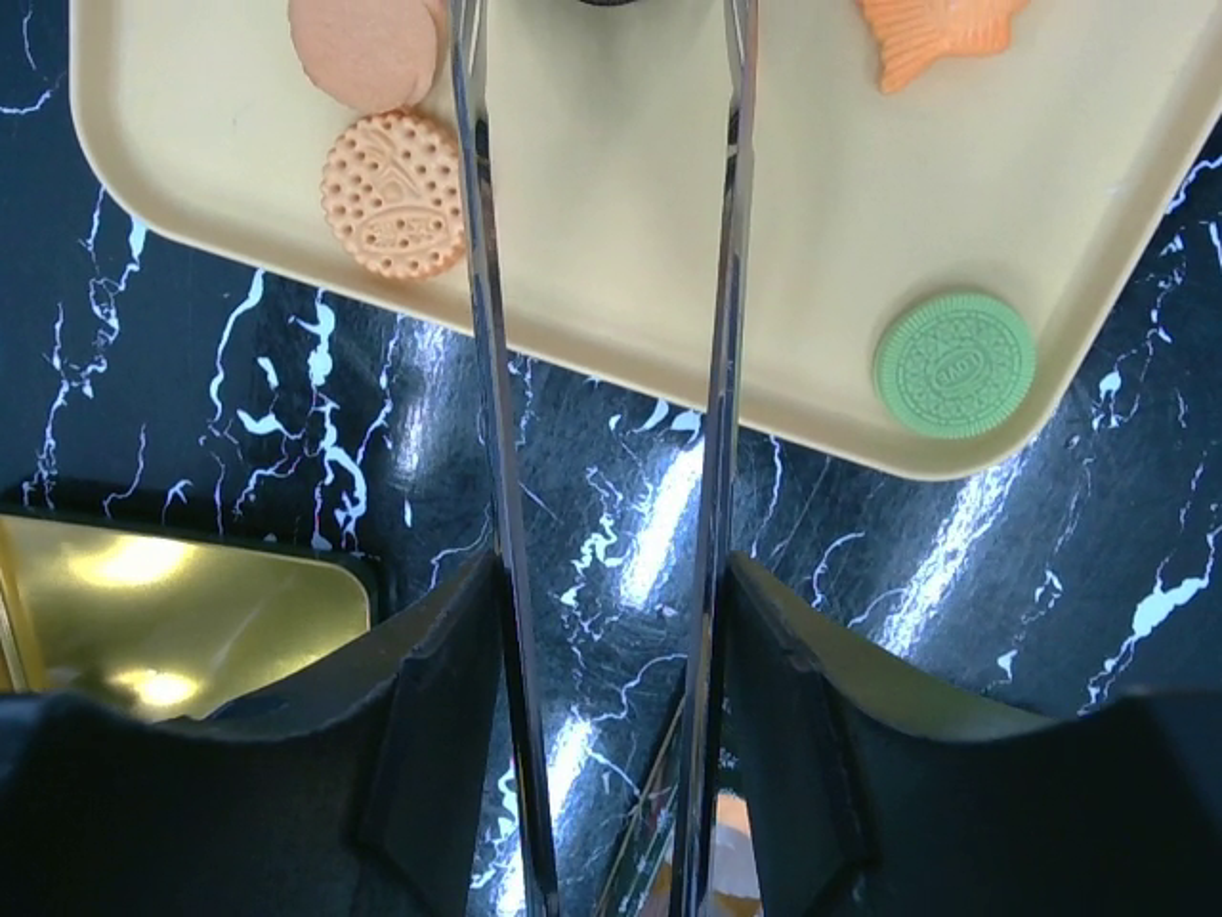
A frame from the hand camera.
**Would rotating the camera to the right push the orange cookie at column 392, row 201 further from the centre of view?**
Yes.

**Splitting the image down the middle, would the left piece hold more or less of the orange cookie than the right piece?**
More.

